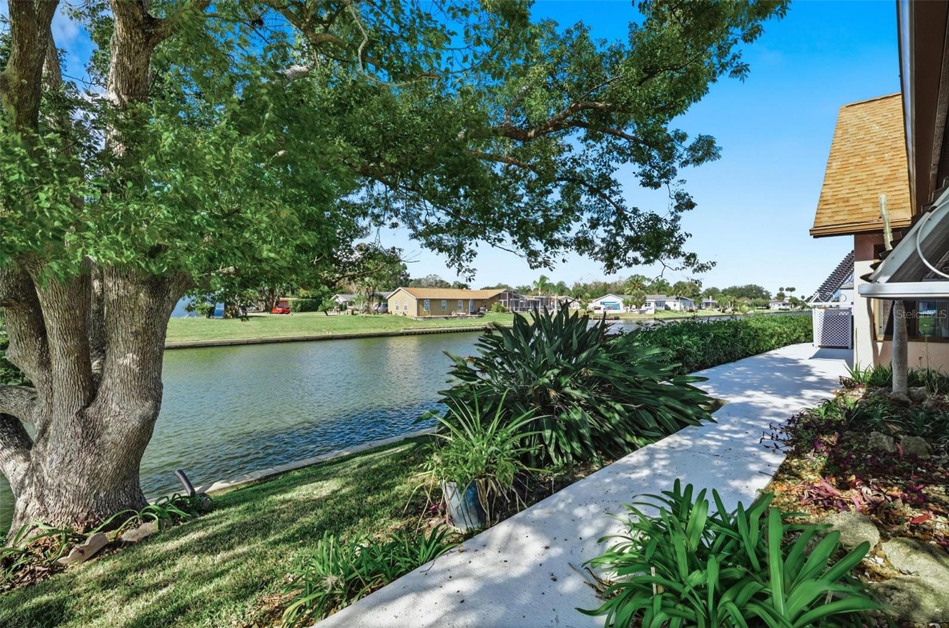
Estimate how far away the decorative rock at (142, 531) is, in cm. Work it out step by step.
Opposite edges: (121, 541), (158, 524)
True span ≈ 32.3 cm
Span in pixels = √((158 − 121)² + (541 − 524)²) = 41 px
Focal length ≈ 450 px
Distance = focal length × true span ÷ span in pixels = 450 × 32.3 ÷ 41 = 354.5 cm
